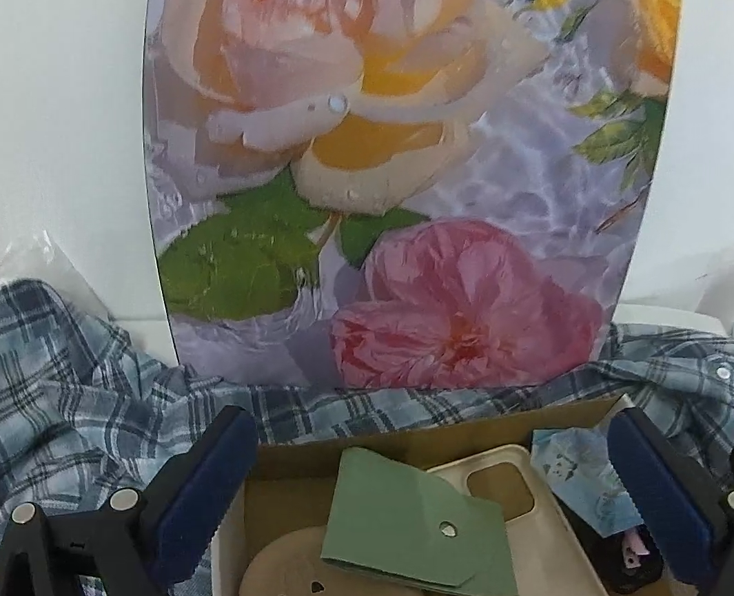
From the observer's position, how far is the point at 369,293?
9.53 inches

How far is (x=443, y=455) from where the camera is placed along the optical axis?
0.224 metres

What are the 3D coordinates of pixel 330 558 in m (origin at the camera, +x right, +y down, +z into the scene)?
(-0.018, 0.103, 0.145)

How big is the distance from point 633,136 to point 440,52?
120 millimetres

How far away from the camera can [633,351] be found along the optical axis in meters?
0.274

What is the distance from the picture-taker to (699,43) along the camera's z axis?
196 millimetres

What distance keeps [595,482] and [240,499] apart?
0.187 metres

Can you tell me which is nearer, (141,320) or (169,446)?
(169,446)

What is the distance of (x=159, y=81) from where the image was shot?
18.2 cm

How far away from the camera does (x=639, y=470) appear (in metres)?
0.080

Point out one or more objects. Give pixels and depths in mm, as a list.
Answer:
- pouch (417, 526): 173 mm

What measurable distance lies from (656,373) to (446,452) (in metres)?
0.169

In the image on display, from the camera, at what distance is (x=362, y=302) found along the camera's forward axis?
24.5 cm

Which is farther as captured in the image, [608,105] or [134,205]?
[134,205]

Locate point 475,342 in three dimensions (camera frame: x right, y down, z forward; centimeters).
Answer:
(6.8, 2.9, 26.0)

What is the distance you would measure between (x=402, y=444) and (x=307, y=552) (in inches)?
3.02

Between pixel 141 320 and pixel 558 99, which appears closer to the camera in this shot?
pixel 558 99

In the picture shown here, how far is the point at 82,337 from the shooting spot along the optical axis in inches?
9.79
